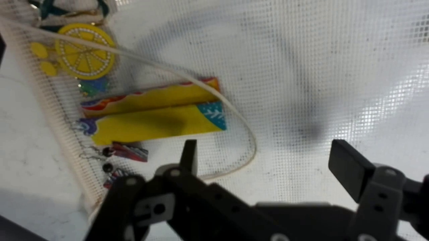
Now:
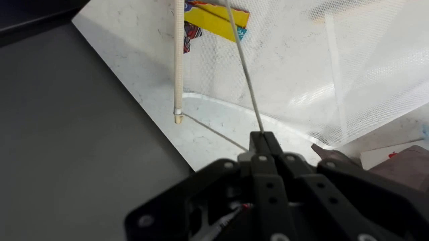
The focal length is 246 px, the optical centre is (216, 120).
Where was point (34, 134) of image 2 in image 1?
out of view
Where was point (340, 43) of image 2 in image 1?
out of view
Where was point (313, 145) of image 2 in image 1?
out of view
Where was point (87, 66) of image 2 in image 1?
out of view
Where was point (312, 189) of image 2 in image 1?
on the gripper
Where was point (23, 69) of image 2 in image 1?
out of view
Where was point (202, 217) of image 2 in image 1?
on the gripper
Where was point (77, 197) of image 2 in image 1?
out of view
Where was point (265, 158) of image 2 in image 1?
on the gripper
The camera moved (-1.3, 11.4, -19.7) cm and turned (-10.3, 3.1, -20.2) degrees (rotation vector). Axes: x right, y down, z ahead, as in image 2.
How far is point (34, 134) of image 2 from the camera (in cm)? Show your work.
In image 1: out of view, so can't triangulate
Depth by eye: about 35.6 cm
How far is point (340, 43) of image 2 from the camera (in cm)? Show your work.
In image 1: out of view, so can't triangulate
Depth by eye: about 34.9 cm
